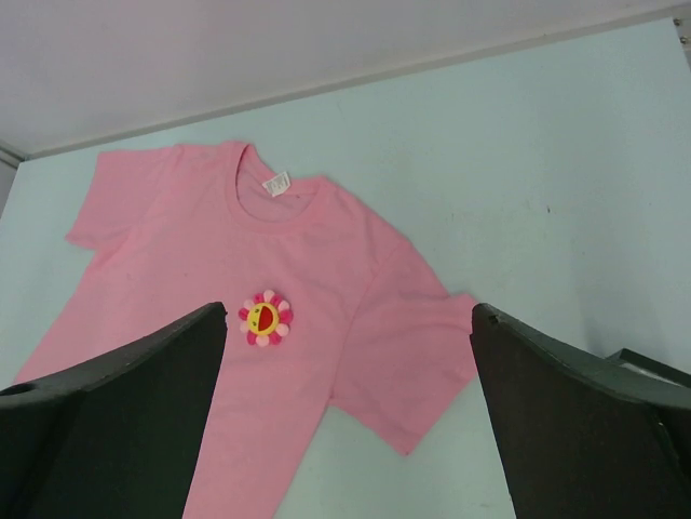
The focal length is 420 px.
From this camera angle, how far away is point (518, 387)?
0.351 feet

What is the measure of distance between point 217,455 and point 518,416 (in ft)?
1.574

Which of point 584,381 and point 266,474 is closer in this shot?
point 584,381

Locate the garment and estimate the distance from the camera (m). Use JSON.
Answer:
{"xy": [163, 249], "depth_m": 0.626}

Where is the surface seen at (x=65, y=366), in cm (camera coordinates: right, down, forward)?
(-41.2, 15.0, 60.3)

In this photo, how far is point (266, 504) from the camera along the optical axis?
0.462 metres

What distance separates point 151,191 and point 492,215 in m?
0.526

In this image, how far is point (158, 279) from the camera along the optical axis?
2.007 feet

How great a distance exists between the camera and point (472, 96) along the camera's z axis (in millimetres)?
573

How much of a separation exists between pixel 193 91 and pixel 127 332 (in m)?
0.383

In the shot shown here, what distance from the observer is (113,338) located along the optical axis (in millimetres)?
594

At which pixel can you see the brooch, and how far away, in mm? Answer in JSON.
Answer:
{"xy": [267, 318], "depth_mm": 527}

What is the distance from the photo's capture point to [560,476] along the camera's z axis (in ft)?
0.281

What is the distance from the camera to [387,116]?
0.603m

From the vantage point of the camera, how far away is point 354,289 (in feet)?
1.680

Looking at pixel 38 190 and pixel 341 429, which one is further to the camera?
pixel 38 190

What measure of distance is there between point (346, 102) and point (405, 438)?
0.471 metres

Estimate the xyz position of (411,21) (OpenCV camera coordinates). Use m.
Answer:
(0.080, -0.315, 0.547)

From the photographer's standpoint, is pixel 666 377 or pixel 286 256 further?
pixel 286 256
